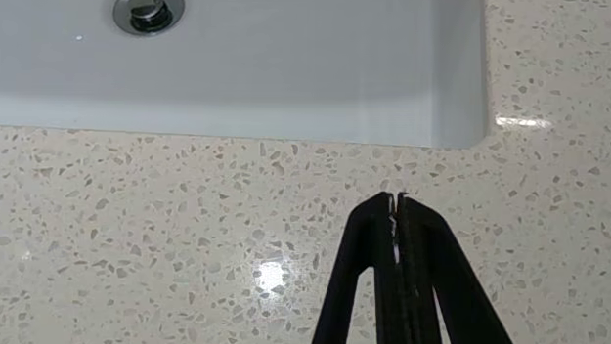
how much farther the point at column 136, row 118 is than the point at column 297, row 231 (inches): 8.3
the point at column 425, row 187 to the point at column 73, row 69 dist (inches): 13.2
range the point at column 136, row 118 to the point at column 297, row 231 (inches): 9.8
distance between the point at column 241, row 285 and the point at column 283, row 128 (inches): 8.5
